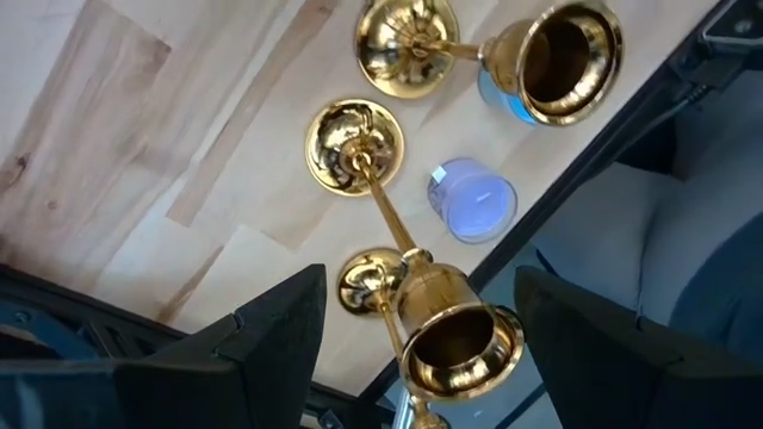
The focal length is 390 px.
Quick one: lateral offset from the jaws to the candle stick holders at (357, 150), in cm? No need to be exact.
Estimate: 3cm to the left.

How far must the jaws travel forward to reach the level of the candle stick holders at (357, 150), in cm? No need to be exact.
That'd be 16cm.

